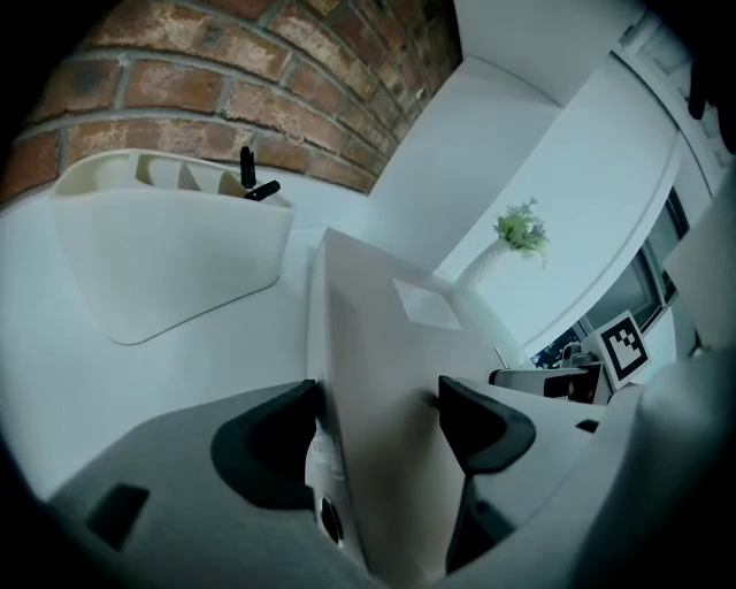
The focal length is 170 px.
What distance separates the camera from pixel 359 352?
9.9 centimetres

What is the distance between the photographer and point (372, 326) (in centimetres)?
12.5

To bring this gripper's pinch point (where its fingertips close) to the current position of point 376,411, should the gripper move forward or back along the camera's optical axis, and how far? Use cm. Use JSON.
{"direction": "back", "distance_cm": 3.0}

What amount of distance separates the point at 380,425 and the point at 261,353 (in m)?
0.099

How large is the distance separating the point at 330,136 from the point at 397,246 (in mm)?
262

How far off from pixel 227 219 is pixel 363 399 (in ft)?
0.428

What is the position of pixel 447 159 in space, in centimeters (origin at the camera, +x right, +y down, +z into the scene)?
(14.7, -26.1, 27.1)

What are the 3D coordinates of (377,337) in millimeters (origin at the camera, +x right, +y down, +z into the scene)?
(4, 31, 123)

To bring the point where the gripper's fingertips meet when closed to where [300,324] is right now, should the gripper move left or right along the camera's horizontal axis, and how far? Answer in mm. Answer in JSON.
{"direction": "left", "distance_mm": 73}

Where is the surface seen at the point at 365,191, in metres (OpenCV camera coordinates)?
(-0.019, -0.304, 0.470)

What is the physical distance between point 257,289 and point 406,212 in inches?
12.52

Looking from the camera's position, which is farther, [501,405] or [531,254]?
[531,254]

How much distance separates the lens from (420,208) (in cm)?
33.0

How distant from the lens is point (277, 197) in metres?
0.141

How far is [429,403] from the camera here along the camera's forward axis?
107 millimetres

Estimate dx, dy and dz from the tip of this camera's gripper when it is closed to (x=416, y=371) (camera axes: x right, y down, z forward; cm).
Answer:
(2.5, 0.3, 1.1)

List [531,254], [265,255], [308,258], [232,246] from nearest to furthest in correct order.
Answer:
1. [232,246]
2. [265,255]
3. [308,258]
4. [531,254]

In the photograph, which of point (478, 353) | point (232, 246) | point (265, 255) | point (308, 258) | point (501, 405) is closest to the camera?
point (501, 405)

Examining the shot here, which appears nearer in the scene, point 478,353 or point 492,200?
point 478,353

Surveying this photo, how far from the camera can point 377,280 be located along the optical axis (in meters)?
0.158

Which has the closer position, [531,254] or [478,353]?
[478,353]

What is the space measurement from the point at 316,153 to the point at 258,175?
163mm

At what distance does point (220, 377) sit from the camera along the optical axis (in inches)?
3.44

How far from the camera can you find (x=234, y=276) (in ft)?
0.375

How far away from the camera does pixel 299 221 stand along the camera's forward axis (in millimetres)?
260

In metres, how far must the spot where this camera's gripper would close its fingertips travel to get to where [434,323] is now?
0.074

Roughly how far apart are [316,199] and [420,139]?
244 millimetres
